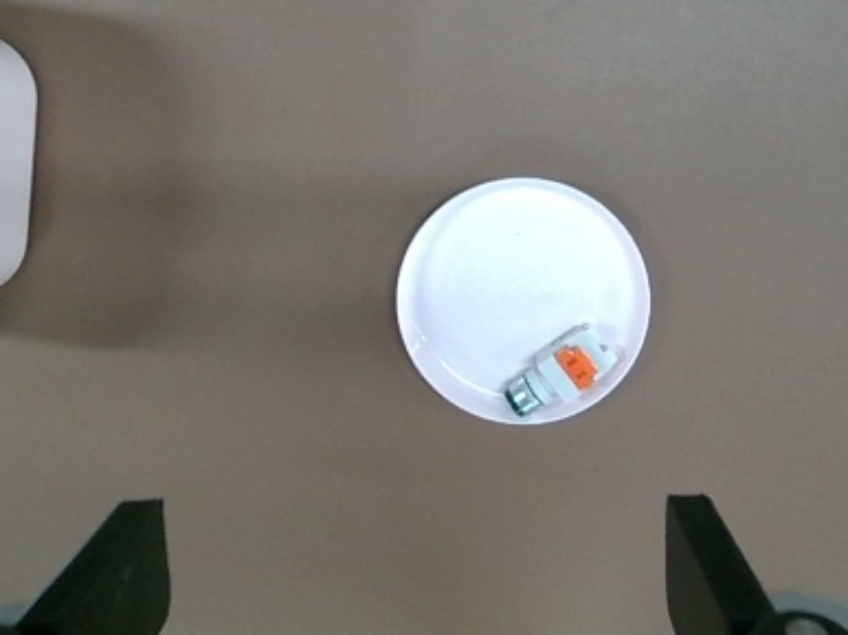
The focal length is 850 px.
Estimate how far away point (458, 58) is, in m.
0.617
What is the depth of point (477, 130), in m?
0.623
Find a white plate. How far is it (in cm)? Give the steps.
Pixel: (519, 260)
Opposite edges: (398, 301), (649, 301)
Span in pixels = 649 − 398 = 251 px
Real span ≈ 18.4 cm
Depth = focal length × real span / span in pixels = 850 × 18.4 / 251 = 62.3 cm
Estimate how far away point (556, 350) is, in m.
0.617
